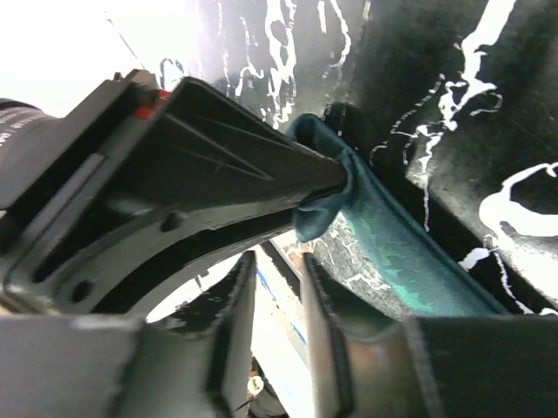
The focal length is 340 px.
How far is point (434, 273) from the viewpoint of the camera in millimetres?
132

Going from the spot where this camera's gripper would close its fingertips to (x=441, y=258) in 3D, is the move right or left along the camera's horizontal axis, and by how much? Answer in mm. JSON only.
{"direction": "right", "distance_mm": 62}

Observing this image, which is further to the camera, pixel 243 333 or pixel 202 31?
pixel 202 31

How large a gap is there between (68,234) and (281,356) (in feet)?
1.515

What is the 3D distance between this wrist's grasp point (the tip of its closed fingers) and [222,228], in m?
0.028

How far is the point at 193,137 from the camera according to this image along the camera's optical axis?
13.1 centimetres

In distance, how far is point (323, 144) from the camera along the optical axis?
0.162 meters

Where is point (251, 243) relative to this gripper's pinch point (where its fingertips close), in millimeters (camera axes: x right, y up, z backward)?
(-13, 5, -12)

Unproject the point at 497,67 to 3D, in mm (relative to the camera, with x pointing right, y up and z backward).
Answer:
(55, 37, -86)

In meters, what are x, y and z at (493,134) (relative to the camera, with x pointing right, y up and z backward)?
(0.059, 0.022, -0.094)

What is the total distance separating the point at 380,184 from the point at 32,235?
0.403 feet

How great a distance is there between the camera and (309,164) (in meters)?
0.146

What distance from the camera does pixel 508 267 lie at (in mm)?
109

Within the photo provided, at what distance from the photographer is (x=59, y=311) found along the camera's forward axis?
0.093 metres

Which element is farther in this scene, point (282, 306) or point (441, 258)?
point (282, 306)

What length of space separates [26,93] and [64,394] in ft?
2.697

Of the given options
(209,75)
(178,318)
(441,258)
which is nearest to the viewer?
(178,318)

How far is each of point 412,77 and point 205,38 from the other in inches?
7.34

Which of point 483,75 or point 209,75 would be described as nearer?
point 483,75

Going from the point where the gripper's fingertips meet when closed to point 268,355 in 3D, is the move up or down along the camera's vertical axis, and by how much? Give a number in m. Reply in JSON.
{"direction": "down", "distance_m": 0.234}

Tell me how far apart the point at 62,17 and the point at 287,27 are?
651 mm

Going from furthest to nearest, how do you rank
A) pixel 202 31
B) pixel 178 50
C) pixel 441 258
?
pixel 178 50 > pixel 202 31 > pixel 441 258

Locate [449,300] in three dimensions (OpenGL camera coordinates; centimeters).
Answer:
(6.4, -3.3, -13.0)

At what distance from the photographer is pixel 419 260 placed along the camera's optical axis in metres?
0.136

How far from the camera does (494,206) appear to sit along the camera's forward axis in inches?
4.08

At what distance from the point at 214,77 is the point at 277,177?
0.529 ft

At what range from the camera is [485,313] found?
123 mm
